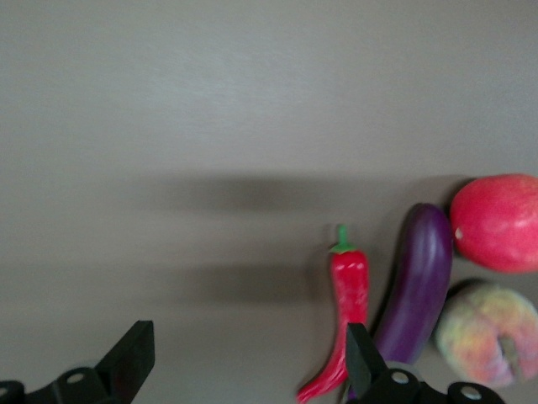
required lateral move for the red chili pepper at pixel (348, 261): Right.
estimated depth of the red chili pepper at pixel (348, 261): 10.5 in.
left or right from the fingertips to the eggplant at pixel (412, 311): Right.
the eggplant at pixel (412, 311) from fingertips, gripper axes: Right by 5.0 in, down by 1.4 in and forward by 4.0 in.
